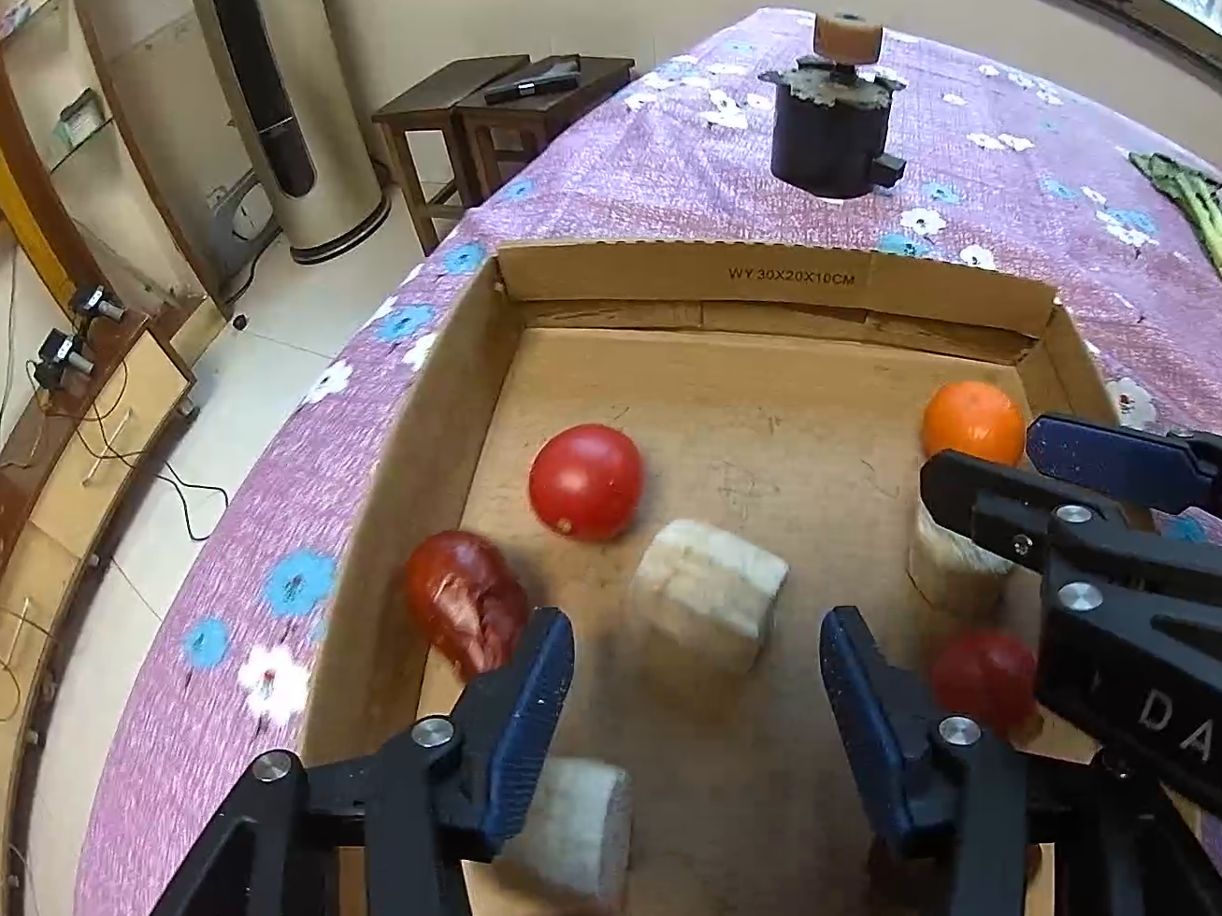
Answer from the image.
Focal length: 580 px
(1) If the red tomato located at (585,479) and the orange located at (970,417) were accidentally swapped, on which side of the red tomato located at (585,479) would the orange located at (970,417) then be, right or left?
A) right
B) left
Solution: B)
(2) For the slowest grab of the orange located at (970,417), should the gripper parked at the right or left edge of the picture be used?
A) left
B) right
Solution: A)
